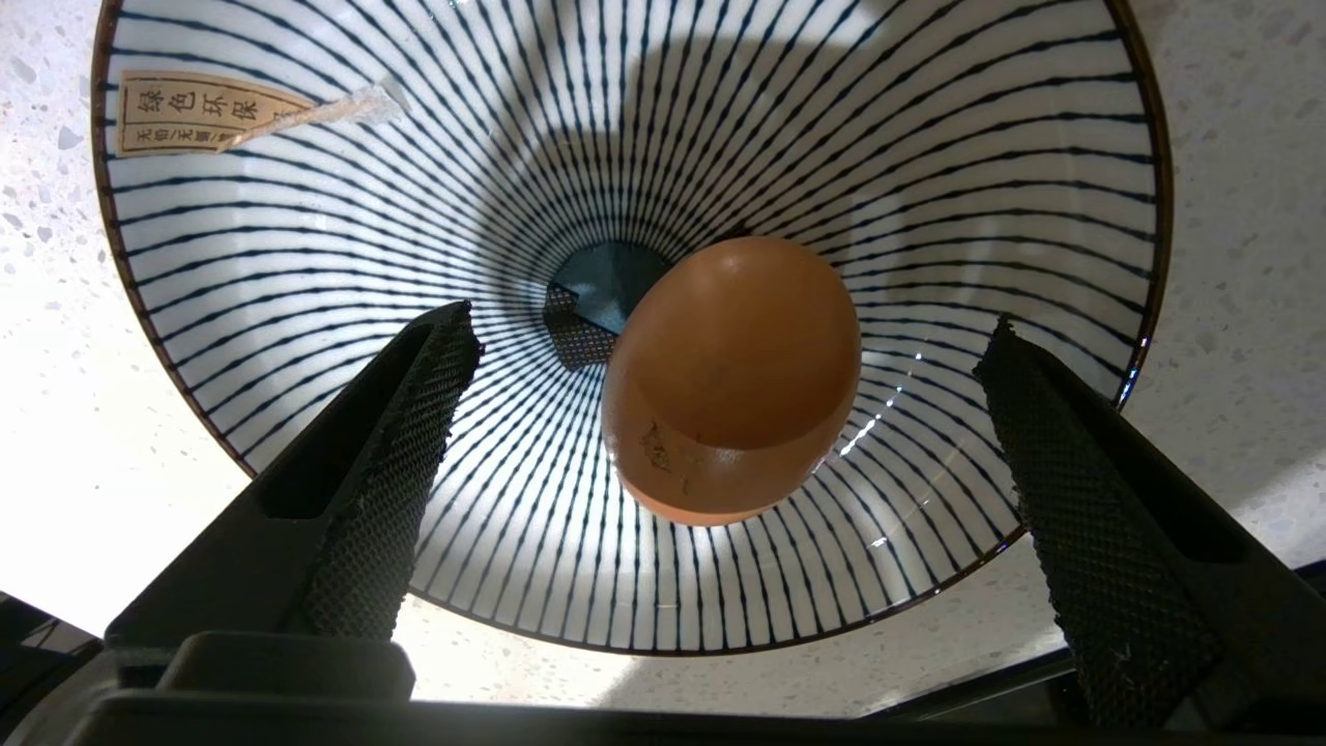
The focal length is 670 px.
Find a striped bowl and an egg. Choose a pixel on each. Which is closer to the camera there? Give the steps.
Striped bowl: pixel (311, 206), depth ≈ 13.3 cm
Egg: pixel (730, 378), depth ≈ 10.3 cm
Depths: 10.3 < 13.3
Answer: egg
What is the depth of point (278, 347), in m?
0.14
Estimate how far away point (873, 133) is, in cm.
11.9
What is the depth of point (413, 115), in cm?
12.4
